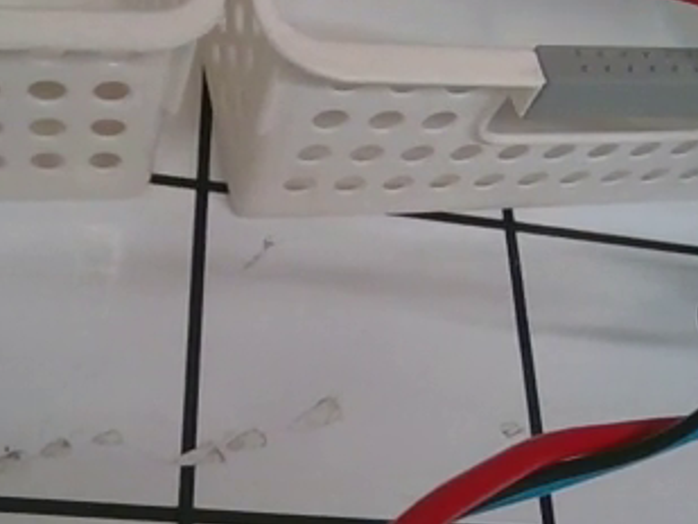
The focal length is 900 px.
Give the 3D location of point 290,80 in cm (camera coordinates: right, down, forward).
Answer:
(-1.3, -4.0, 20.3)

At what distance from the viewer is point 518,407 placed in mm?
261

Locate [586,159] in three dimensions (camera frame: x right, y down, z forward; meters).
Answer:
(0.069, -0.029, 0.268)

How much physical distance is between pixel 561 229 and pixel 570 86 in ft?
0.306

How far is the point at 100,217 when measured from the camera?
0.252 metres

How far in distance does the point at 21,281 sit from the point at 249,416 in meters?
0.072

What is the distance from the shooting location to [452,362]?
0.860 feet

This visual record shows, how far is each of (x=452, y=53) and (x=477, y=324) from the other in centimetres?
9.4

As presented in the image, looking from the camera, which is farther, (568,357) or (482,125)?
(568,357)

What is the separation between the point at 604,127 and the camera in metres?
0.248

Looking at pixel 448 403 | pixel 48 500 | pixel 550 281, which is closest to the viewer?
pixel 48 500

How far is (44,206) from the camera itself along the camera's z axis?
0.817ft

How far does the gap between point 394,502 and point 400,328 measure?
0.172 ft

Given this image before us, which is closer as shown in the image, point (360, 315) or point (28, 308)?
point (28, 308)

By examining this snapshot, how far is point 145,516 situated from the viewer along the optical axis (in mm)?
214

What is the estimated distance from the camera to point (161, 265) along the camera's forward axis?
25.1cm

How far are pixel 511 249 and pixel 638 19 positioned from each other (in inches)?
5.05

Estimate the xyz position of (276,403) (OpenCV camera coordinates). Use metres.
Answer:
(-0.020, 0.038, 0.239)

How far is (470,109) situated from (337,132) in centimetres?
3.3

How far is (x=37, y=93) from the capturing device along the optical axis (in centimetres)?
20.1

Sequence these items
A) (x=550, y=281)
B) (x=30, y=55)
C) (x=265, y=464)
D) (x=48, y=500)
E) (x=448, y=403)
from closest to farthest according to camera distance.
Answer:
(x=30, y=55)
(x=48, y=500)
(x=265, y=464)
(x=448, y=403)
(x=550, y=281)

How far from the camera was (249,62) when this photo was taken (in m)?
0.220

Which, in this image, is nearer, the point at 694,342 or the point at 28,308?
the point at 28,308
